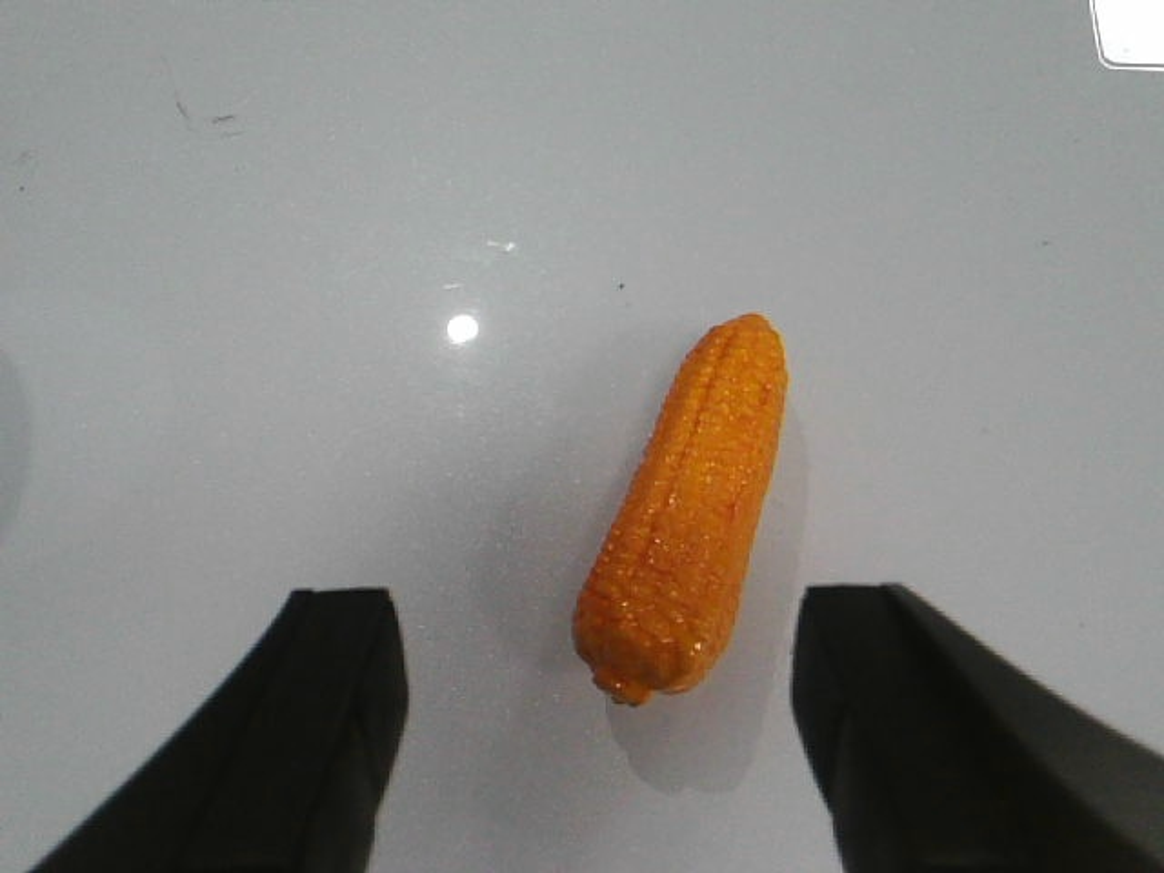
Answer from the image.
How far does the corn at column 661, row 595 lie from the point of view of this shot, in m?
Approx. 0.258 m

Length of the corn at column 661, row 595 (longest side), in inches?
Approx. 5.2 in

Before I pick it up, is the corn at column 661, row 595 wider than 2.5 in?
No

